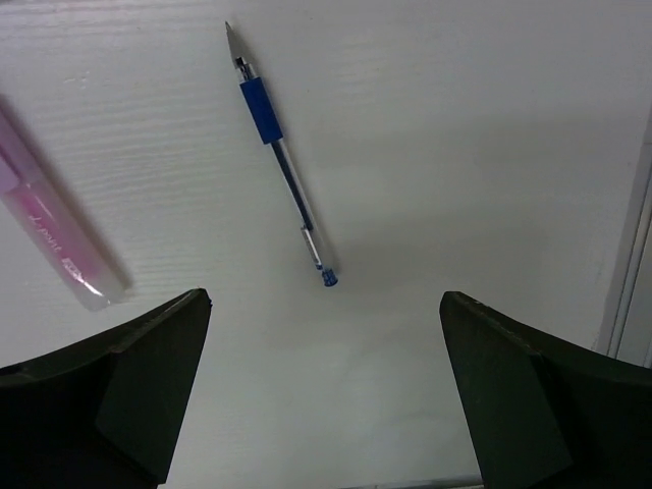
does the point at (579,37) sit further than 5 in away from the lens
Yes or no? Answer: yes
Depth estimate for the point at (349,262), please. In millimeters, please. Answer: Somewhere near 226 mm.
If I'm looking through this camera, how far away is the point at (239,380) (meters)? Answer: 0.253 m from the camera.
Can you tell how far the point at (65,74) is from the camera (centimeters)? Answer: It's 18.2 cm away.
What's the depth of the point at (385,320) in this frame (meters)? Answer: About 0.242 m.
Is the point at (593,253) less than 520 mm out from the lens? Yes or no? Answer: yes
